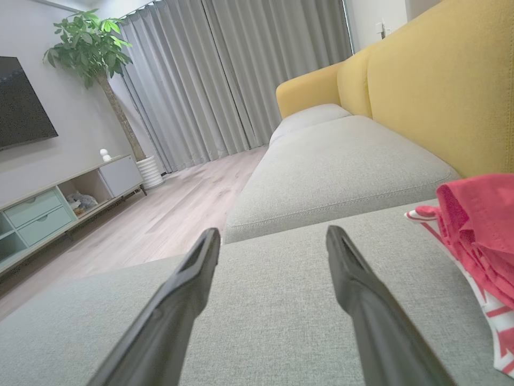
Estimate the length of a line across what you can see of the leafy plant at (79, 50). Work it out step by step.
Real size ~ 70.8 cm
Edges: (49, 63), (115, 36)
Size in the image = sqrt((115 - 49)**2 + (63 - 36)**2) = 71 px
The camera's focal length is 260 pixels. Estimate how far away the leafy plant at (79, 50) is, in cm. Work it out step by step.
Depth = focal length * real size / size in the image = 260 * 70.8 / 71 = 259.3 cm
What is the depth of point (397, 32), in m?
0.946
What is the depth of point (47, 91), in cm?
243.5
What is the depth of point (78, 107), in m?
2.735
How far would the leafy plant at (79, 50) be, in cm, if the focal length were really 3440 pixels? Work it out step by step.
Depth = focal length * real size / size in the image = 3440 * 70.8 / 71 = 3430.3 cm
